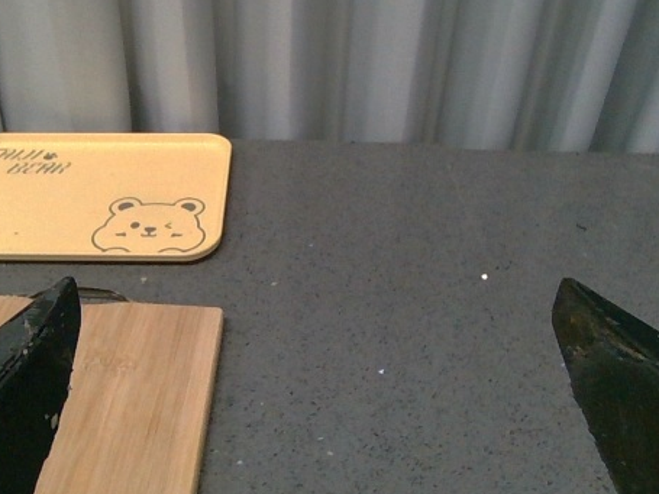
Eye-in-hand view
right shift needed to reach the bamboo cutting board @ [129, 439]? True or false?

False.

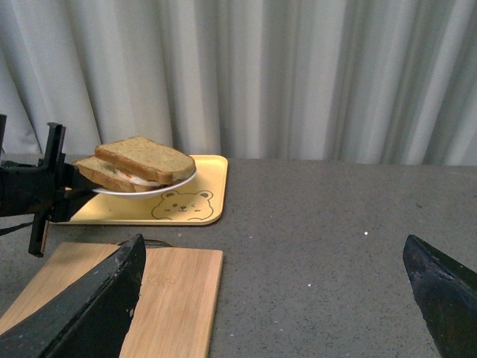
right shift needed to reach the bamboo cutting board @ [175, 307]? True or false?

False.

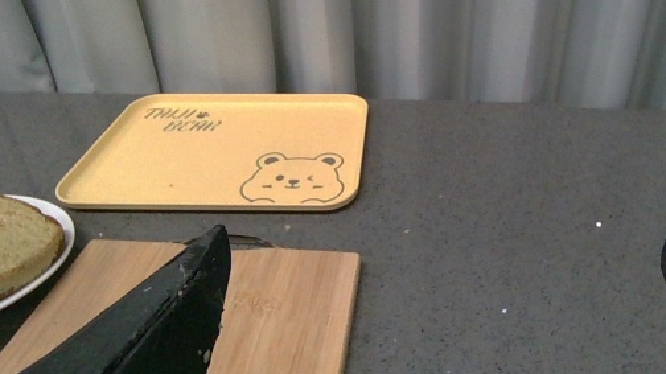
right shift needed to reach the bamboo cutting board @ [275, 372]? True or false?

False.

